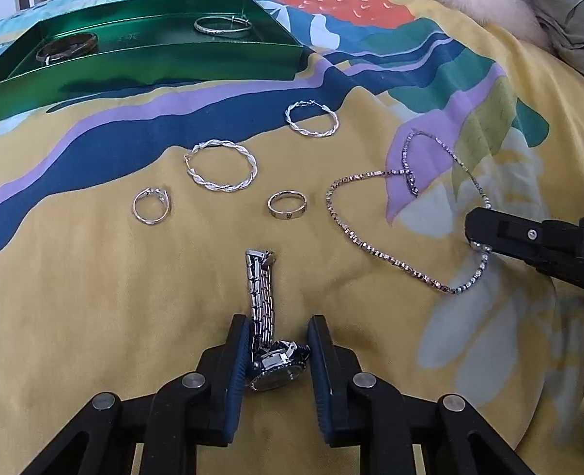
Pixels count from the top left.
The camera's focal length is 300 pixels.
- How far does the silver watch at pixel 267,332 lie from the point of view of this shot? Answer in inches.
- It's about 4.4 in away.
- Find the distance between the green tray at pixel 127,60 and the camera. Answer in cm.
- About 16.6 cm from the camera.
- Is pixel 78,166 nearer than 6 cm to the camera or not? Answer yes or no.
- no
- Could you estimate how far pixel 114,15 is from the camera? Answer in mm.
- The depth is 258 mm.
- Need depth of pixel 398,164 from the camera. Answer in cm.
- About 17.7 cm from the camera.
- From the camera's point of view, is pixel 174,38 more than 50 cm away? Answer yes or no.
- no
